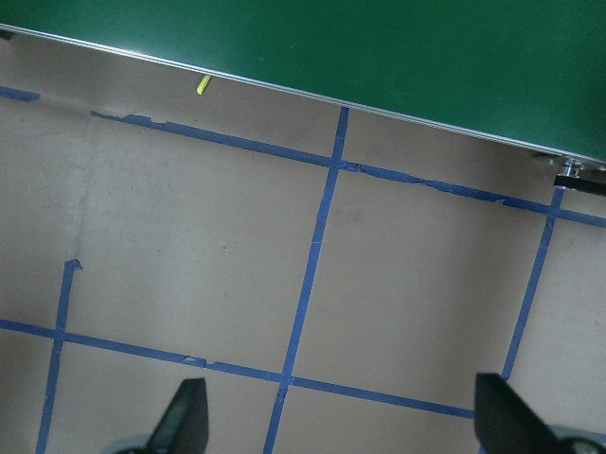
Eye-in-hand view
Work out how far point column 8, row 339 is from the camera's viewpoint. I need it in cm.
It's about 47.2cm away.
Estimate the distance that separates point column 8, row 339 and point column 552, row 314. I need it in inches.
Estimated: 23.4in.
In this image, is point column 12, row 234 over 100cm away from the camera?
No
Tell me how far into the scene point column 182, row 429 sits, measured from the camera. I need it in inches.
It's roughly 4.6in from the lens.
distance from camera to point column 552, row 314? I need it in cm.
48.4cm or so.
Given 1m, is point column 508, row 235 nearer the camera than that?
Yes
